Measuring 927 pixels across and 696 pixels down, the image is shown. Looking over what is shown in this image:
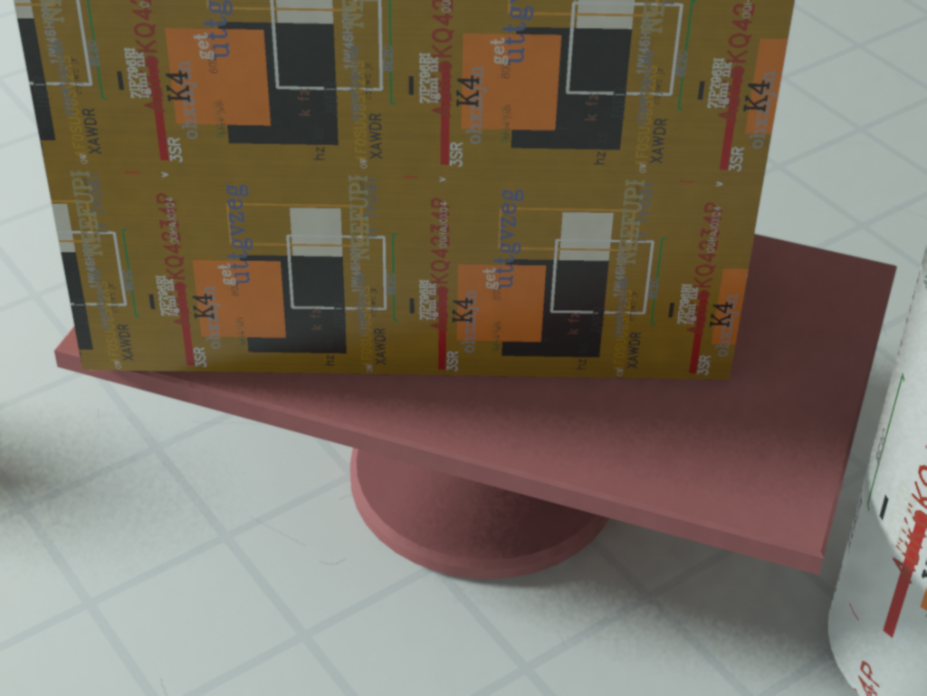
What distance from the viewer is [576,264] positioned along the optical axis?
15.85 inches

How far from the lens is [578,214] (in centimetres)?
39.2

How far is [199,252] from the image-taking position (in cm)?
40.0

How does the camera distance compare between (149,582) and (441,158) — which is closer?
(441,158)

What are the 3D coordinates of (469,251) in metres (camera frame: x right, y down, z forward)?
(0.001, -0.023, 0.400)

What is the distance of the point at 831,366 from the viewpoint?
1.424 ft

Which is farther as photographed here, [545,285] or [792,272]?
[792,272]

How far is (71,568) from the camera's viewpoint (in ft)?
1.537

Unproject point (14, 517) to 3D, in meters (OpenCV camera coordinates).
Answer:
(-0.131, 0.050, 0.482)

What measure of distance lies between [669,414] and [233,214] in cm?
12.1

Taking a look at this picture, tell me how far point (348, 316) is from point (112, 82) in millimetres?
85

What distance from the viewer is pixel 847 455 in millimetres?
411

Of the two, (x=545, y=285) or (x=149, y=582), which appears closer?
(x=545, y=285)

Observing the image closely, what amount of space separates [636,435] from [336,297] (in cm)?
8.3

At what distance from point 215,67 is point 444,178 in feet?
0.193

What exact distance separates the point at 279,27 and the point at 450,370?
0.354ft

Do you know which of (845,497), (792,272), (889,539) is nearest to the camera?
(889,539)

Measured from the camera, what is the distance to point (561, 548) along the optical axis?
468 mm

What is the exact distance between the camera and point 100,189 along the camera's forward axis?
0.388m

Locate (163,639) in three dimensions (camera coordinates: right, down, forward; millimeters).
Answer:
(-82, 80, 451)

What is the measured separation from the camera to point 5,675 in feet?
1.446

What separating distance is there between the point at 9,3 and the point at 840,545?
42.2 cm

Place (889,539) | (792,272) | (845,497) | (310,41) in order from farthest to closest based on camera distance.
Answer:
(845,497)
(792,272)
(889,539)
(310,41)
